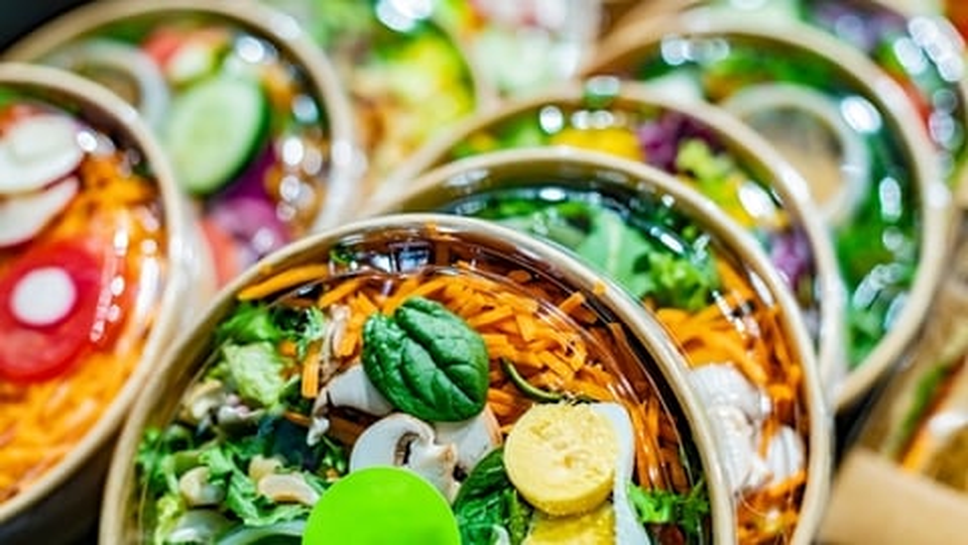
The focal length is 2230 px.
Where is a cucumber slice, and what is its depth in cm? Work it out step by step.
Pixel: (216, 132)
Edges: (182, 184), (247, 79)
Apparent size = sqrt((247 - 182)**2 + (184 - 79)**2) = 123 px
Real size ~ 4.2 cm
Distance = focal length * real size / apparent size = 2230 * 4.2 / 123 = 76.1 cm
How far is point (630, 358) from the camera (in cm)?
59.3
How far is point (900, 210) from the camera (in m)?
0.723
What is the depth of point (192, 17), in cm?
79.4
